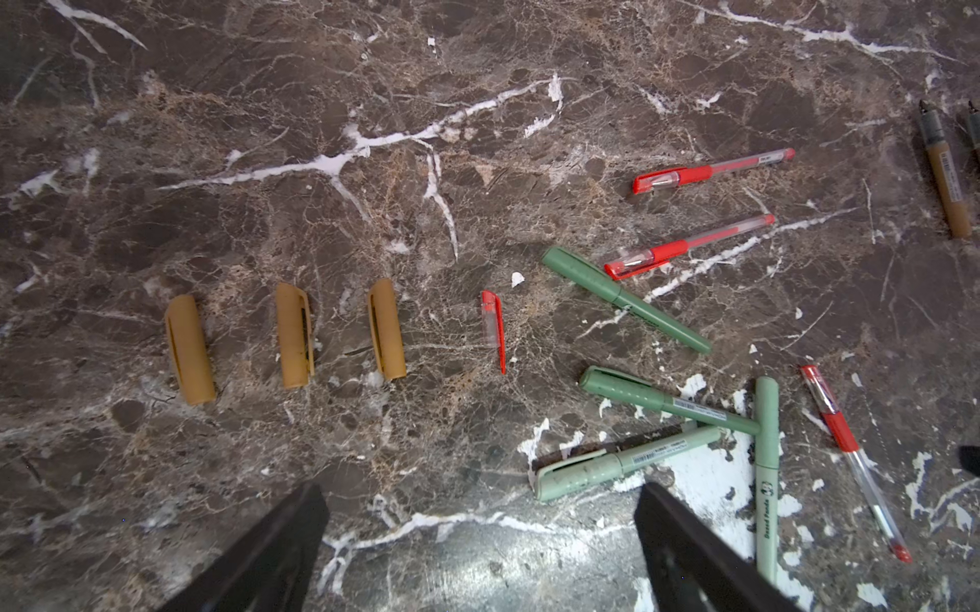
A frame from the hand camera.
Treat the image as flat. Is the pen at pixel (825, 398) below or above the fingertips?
Above
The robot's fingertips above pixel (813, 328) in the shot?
No
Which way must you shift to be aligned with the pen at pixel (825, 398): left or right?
Right
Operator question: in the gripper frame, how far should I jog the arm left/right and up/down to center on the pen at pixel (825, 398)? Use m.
Right: 0.262 m; down: 0.084 m
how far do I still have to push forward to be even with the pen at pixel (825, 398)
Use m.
0.134 m
